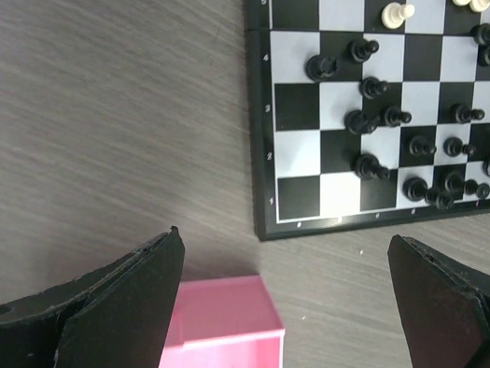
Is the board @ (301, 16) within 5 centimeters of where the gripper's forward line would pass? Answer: yes
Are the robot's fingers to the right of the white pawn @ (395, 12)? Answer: no
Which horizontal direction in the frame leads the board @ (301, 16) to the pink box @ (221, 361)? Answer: left
